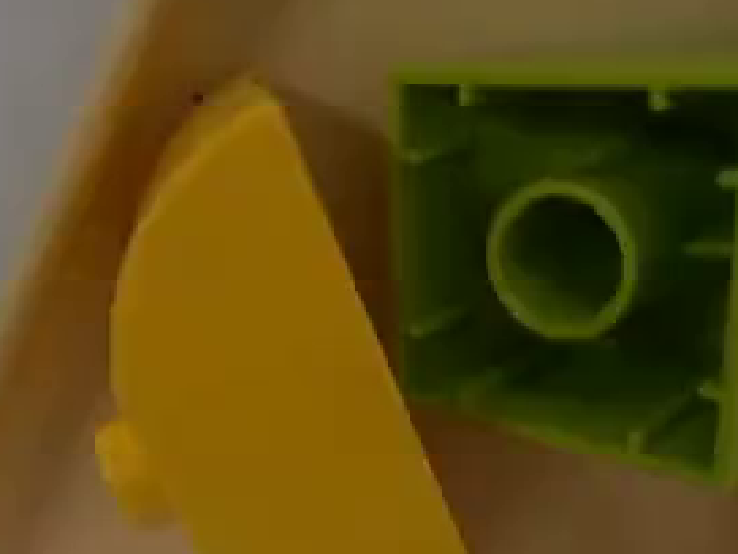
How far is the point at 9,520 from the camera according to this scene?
4.29 inches

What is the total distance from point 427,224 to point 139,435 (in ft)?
0.107

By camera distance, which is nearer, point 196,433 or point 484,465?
point 196,433

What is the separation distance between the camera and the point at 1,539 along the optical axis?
4.30 inches

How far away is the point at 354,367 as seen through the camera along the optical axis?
0.081 meters

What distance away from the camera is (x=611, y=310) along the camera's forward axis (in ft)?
0.292

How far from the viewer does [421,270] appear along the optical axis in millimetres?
99

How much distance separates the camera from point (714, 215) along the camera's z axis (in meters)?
0.093

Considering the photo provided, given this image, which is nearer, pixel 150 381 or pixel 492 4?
pixel 150 381

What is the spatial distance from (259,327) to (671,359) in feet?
0.123

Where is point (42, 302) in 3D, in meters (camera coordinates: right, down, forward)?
(-0.031, 0.002, 0.097)

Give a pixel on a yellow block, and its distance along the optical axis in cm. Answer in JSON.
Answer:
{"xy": [318, 476], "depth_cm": 8.5}

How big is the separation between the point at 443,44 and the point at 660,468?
4.4cm

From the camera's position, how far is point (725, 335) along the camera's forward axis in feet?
0.300

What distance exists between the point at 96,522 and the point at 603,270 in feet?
0.194

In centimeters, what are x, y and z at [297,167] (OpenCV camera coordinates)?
(-0.5, -0.8, 7.5)

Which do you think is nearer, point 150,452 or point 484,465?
point 150,452

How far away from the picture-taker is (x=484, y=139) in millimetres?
98
